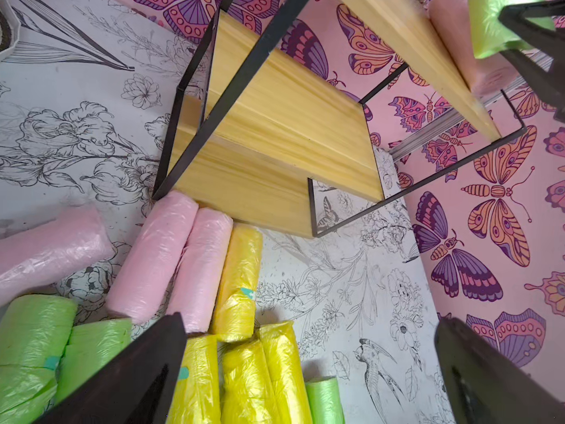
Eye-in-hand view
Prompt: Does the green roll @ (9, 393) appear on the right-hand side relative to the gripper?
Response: No.

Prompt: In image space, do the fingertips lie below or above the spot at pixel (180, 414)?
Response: Above.

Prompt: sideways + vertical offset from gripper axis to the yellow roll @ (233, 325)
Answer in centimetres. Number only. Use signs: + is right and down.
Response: -9.7, 20.9

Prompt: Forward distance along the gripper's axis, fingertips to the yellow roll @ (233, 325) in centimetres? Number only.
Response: 15.6

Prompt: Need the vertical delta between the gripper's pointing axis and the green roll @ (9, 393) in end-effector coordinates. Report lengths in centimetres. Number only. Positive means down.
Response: 13.4

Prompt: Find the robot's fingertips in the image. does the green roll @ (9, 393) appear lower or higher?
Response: Lower.

